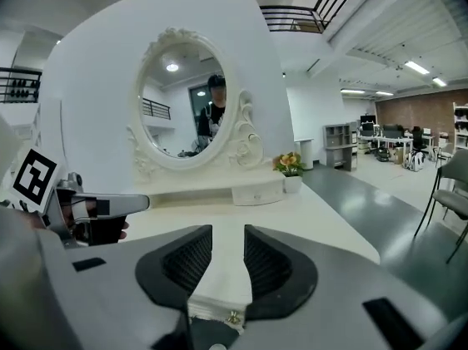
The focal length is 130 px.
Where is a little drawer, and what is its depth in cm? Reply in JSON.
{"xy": [256, 193], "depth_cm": 39.0}
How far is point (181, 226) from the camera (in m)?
0.364
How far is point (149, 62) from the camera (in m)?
0.466
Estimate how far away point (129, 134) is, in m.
0.532
